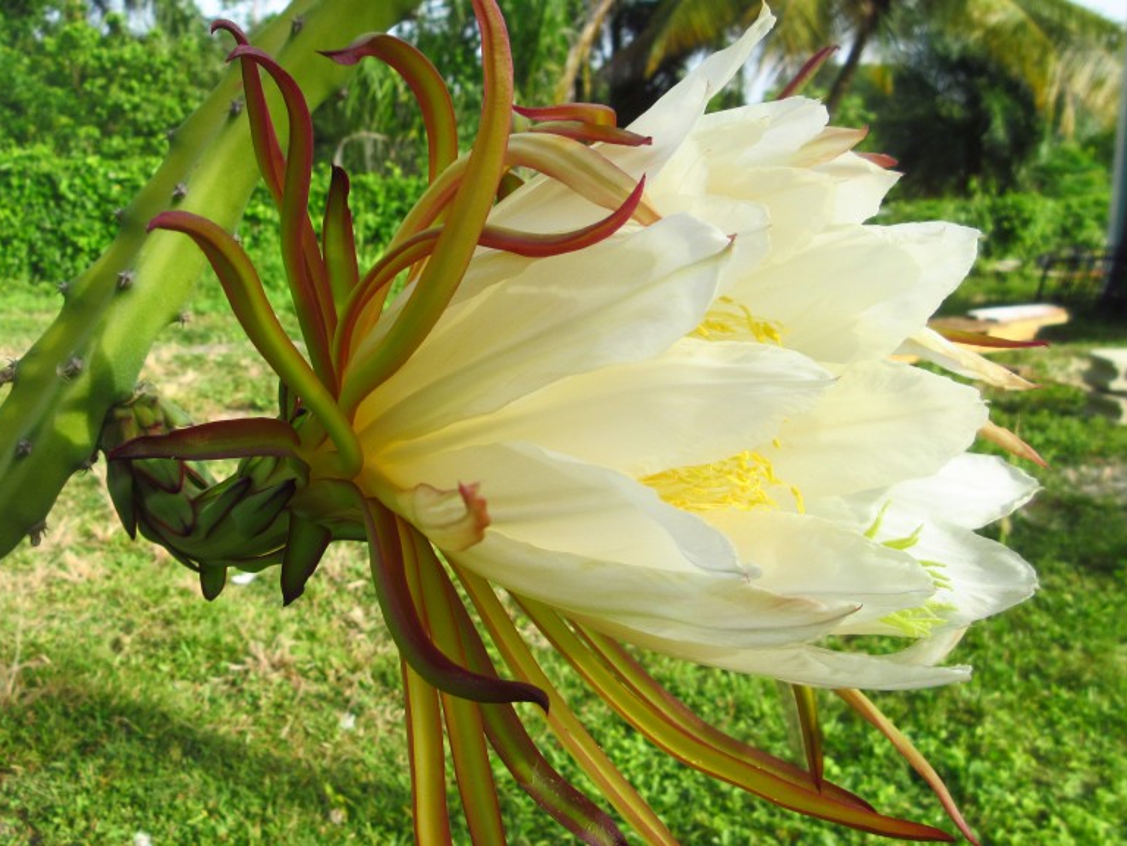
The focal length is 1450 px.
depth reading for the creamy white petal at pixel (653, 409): 14.8 inches
